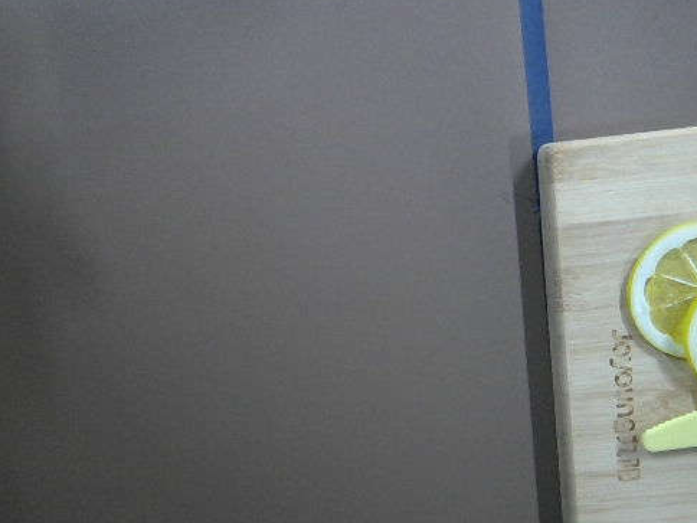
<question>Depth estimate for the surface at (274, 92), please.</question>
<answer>I'd estimate 301 mm.</answer>
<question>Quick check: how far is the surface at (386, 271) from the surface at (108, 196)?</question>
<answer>My estimate is 133 mm.</answer>
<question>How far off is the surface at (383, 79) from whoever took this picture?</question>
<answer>About 300 mm.</answer>
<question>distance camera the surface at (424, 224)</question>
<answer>About 307 mm.</answer>
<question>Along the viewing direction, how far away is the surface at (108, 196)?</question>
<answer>About 305 mm from the camera.</answer>
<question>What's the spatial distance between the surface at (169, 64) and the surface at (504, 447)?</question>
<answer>Somewhere around 234 mm.</answer>
